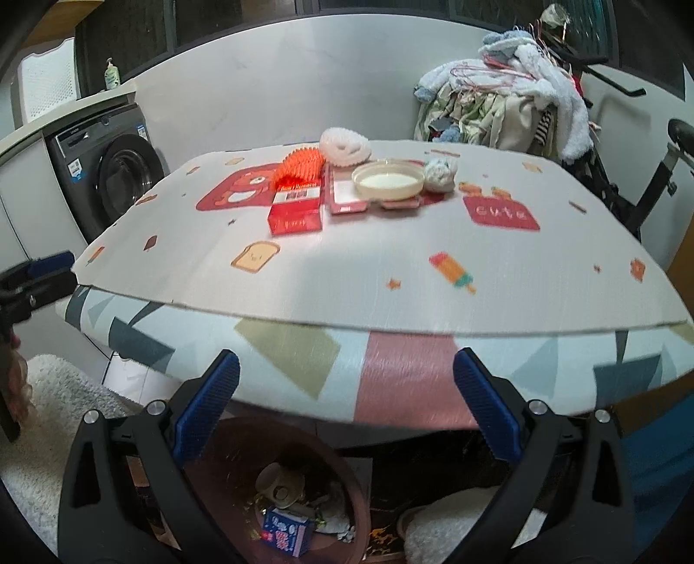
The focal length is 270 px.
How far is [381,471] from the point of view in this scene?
486 mm

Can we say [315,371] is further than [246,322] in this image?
No

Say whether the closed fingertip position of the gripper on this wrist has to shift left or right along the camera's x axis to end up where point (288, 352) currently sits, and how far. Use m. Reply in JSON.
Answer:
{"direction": "left", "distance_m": 0.042}

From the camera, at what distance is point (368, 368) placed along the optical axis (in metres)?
0.165

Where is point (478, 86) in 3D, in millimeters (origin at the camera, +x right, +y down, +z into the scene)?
(467, -685, 684)

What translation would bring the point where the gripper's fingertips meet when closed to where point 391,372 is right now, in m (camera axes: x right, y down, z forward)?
(0.027, 0.024, 0.033)

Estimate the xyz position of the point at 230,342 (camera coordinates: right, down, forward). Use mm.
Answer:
(-89, 49, 186)

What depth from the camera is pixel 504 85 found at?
606mm

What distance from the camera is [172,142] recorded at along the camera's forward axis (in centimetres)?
103.0

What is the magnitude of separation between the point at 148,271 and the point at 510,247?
16.21 inches

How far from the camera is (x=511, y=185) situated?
0.344m

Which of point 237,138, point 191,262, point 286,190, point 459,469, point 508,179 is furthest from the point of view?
point 237,138

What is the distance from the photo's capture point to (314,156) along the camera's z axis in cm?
37.3

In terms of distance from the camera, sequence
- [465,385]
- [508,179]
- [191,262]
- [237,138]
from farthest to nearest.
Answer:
[237,138] → [508,179] → [191,262] → [465,385]

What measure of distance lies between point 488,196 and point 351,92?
1024mm

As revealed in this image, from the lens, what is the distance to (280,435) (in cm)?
29.7

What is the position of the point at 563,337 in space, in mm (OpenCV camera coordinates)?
(168, 46, 153)

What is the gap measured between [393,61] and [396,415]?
1.323 m

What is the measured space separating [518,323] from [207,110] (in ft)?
4.597

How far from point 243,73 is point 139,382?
132.4 centimetres

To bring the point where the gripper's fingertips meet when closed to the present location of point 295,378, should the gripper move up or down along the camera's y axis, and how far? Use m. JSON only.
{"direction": "down", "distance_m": 0.030}

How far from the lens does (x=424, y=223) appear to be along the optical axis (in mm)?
275

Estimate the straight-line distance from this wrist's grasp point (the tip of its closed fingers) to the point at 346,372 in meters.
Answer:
0.044

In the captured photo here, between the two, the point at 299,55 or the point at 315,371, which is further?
the point at 299,55

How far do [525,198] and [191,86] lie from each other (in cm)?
138.6

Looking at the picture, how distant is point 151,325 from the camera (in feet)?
0.662
